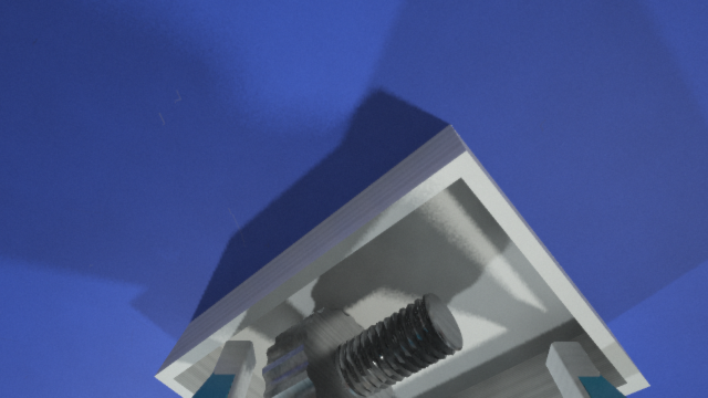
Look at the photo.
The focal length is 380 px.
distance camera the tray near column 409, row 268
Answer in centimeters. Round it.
Somewhere near 11 centimeters.

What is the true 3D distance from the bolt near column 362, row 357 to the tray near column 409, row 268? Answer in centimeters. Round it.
Straight line: 3 centimeters.

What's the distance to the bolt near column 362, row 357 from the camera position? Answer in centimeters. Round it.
The depth is 10 centimeters.

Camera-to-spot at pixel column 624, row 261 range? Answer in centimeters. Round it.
Roughly 11 centimeters.

